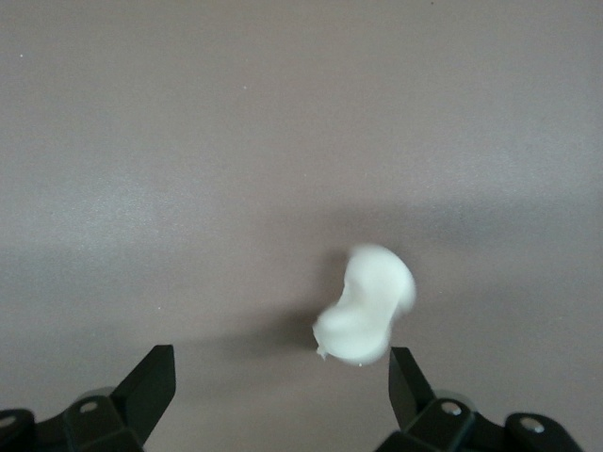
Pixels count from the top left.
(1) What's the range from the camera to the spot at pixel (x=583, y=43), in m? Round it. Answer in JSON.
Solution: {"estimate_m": 0.23}
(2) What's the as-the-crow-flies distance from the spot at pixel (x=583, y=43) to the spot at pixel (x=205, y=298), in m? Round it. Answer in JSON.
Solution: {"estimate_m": 0.29}
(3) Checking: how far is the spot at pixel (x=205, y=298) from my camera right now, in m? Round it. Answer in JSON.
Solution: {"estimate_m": 0.23}
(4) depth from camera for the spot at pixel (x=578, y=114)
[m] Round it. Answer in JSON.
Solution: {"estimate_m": 0.23}
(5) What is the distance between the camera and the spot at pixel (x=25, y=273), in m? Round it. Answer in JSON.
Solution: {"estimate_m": 0.22}
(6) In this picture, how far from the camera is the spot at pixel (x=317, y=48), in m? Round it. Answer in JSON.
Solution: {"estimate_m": 0.23}
